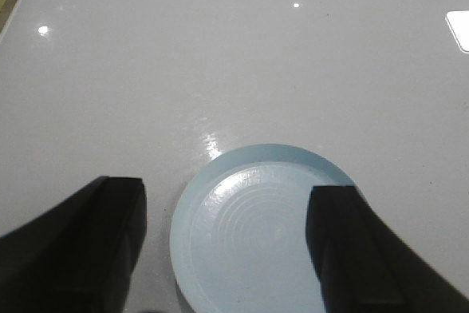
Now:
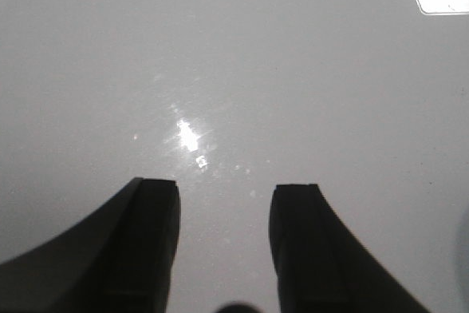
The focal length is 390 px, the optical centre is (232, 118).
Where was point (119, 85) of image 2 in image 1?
[163, 101]
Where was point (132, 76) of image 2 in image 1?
[174, 94]
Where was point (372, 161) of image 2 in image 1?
[378, 163]
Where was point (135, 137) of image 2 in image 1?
[175, 142]
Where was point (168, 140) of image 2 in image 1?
[202, 145]
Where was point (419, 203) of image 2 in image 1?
[421, 198]
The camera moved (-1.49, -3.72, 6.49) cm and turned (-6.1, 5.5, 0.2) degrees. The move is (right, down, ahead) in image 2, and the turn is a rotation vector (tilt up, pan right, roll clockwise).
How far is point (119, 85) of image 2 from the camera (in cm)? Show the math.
In image 1: (163, 101)
Lens distortion: small
Corrected for the turn = (163, 101) rotated by (6.1, -5.5, -0.2) degrees = (122, 58)
Shift in y = 58 − 85 = -27 px
Pixels from centre = 58 − 118 = -60 px
Depth = (focal length × move down − pixels from centre × move ahead) / shift = (390 × (-3.72) − (-60) × 6.49) / (-27) = (-1450.8 − (-389.4)) / (-27) = -1061.4 / (-27) = 39.3 cm
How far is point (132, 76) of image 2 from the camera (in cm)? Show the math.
In image 1: (174, 94)
Lens distortion: small
Corrected for the turn = (174, 94) rotated by (6.1, -5.5, -0.2) degrees = (134, 51)
Shift in y = 51 − 76 = -25 px
Pixels from centre = 51 − 118 = -67 px
Depth = (focal length × move down − pixels from centre × move ahead) / shift = (390 × (-3.72) − (-67) × 6.49) / (-25) = (-1450.8 − (-434.83)) / (-25) = -1015.97 / (-25) = 40.6 cm
